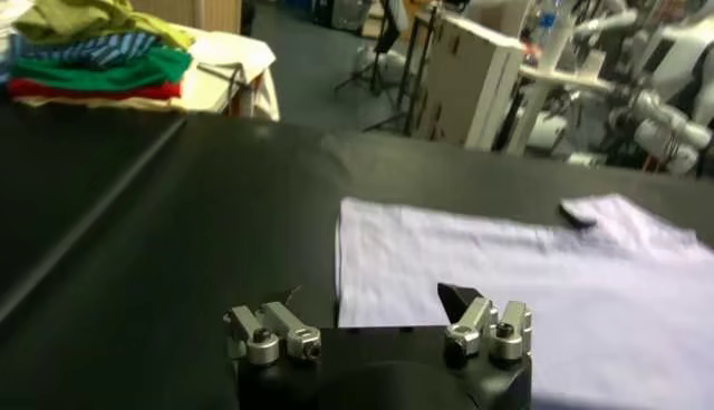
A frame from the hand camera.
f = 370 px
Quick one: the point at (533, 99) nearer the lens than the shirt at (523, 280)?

no

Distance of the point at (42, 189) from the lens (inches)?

15.1 inches

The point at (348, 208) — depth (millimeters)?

444 millimeters

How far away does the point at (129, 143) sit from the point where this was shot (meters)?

0.490 meters

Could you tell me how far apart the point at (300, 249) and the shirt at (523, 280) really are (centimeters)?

24.0 centimeters

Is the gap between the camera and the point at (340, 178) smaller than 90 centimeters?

yes

